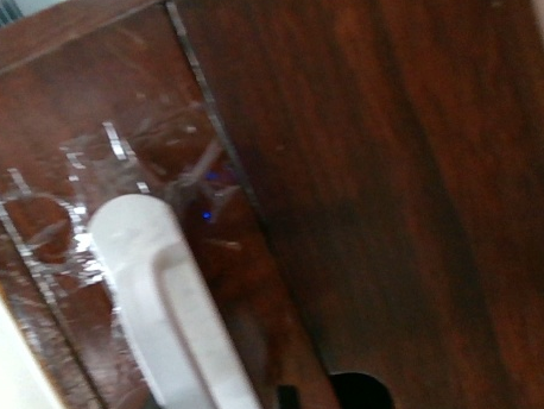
The camera is separated from the point at <448, 13> by 167 millimeters.
Seen from the camera, the point at <221, 211> lies at a depth of 163 millimeters.
The picture puts the point at <236, 172> at a depth of 162 millimeters.
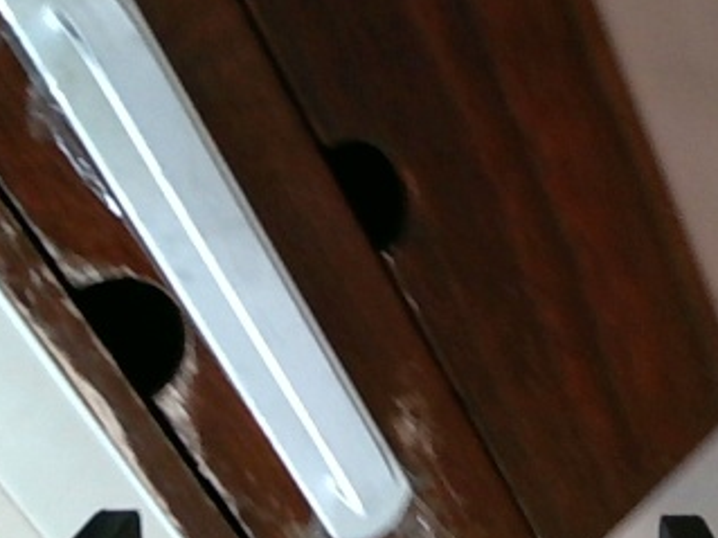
The camera is separated from the point at <280, 208> by 270 millimeters.
Seen from the camera, the point at <680, 532> lies at a depth of 136 millimeters.
The picture puts the point at <525, 84> at a depth of 305 millimeters.
